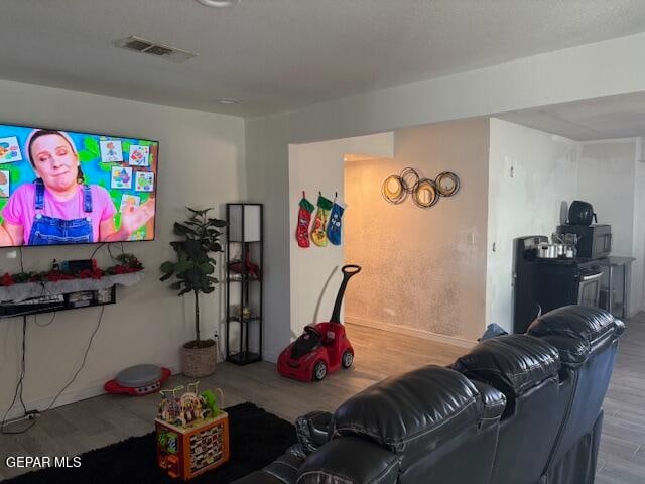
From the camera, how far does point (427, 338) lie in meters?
5.56

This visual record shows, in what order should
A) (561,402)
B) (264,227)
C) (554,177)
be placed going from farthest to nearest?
(554,177), (264,227), (561,402)

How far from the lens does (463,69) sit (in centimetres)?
310

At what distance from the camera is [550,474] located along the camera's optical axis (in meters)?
2.05

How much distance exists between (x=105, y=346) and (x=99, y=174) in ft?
4.54

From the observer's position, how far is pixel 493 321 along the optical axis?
5.17 meters

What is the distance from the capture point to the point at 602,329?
2.12 metres

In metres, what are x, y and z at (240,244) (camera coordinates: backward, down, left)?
(-4.82, 0.02, 0.80)

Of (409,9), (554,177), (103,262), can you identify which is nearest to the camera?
(409,9)

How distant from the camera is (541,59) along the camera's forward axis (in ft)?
9.26

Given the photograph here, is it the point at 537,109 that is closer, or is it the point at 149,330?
the point at 537,109

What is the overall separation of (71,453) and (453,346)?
372 cm

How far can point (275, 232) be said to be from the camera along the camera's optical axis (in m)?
4.66

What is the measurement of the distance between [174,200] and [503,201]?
3265 millimetres

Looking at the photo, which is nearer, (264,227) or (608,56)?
(608,56)

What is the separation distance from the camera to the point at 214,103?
414cm

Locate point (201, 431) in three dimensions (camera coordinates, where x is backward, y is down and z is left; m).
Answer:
(-2.73, 1.04, 0.67)

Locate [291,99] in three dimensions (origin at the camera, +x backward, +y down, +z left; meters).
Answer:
(-3.95, -1.14, 0.25)

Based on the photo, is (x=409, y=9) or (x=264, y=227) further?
(x=264, y=227)

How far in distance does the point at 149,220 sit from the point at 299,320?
1.67m

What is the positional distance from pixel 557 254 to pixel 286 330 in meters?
3.07

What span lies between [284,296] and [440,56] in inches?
102

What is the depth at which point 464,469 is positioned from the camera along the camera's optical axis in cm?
127
